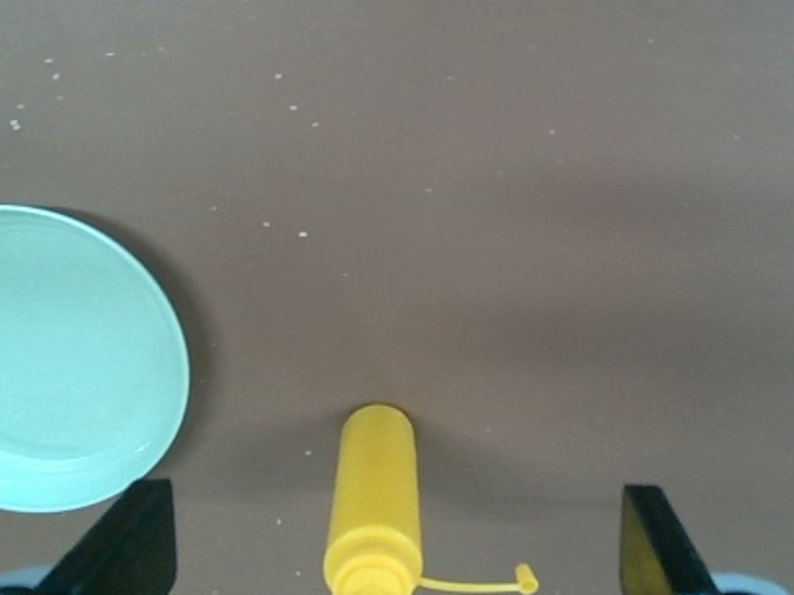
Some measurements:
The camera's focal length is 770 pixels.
Along the direction of approach, how far does the mint-green plate at x=20, y=357 lie ahead of the tips?
=> 0.309 meters
Along the direction of approach, how far does the yellow squeeze bottle at x=375, y=560 lie ahead of the tips?
=> 0.182 meters
Horizontal alignment with the mint-green plate at x=20, y=357 requires moving which way, left or right?
=> left
Based on this wrist cam shot, is the yellow squeeze bottle at x=375, y=560 left of where the TCP is now? True or false?
=> true
